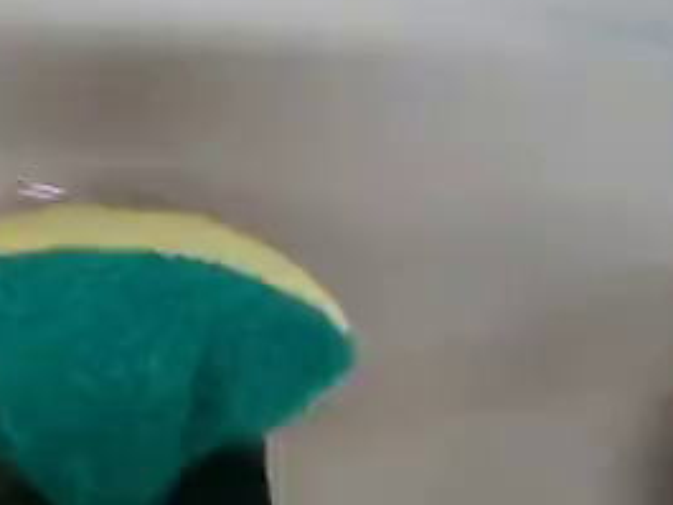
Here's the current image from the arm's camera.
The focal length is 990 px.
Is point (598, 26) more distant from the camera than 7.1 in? Yes.
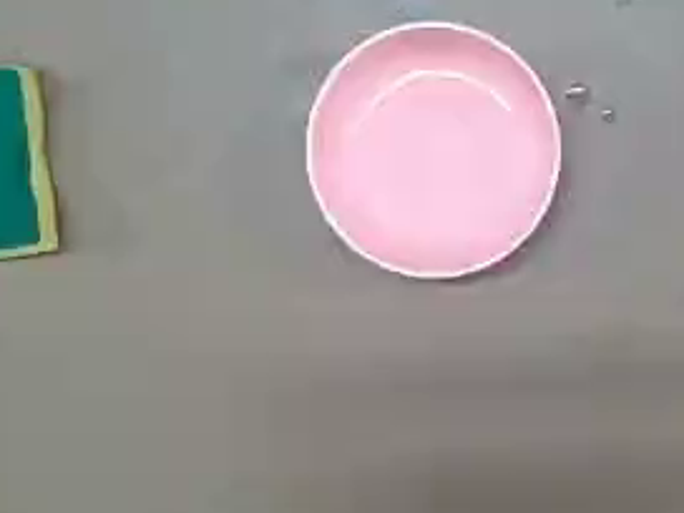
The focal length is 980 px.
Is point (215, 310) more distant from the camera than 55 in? No.
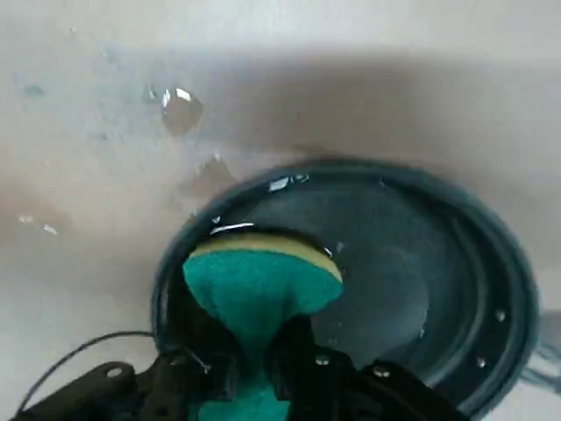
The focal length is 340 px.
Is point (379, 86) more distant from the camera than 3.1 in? Yes.
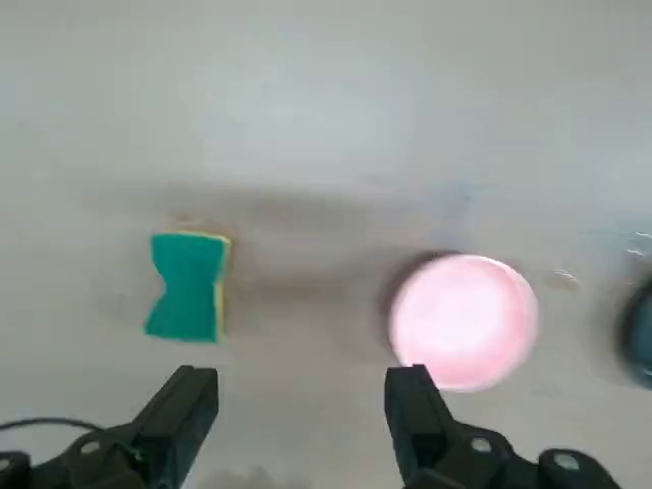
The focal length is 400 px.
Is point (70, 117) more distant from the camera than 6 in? Yes.
